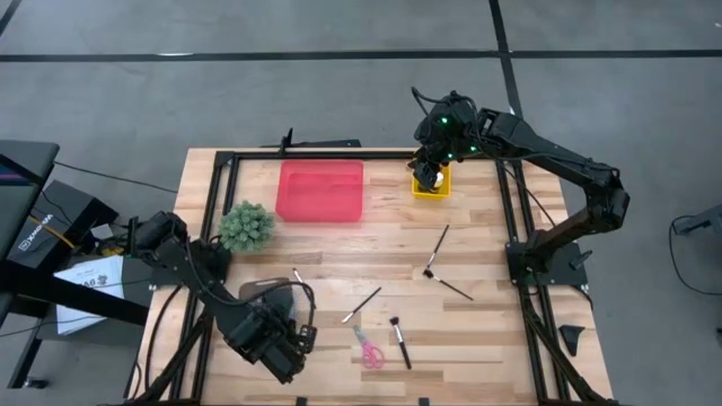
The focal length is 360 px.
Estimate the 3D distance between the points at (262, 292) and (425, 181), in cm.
42.1
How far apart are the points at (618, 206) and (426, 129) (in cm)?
38.7
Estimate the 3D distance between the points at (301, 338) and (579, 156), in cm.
64.2
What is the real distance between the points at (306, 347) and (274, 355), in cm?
12.2
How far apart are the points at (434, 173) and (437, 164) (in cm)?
3.7
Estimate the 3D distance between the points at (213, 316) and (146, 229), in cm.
21.1
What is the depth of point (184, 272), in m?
0.60
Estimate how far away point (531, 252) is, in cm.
90.0
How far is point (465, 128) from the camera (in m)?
0.70
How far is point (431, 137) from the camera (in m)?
0.75
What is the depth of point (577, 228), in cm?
75.9
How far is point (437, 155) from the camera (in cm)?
79.0
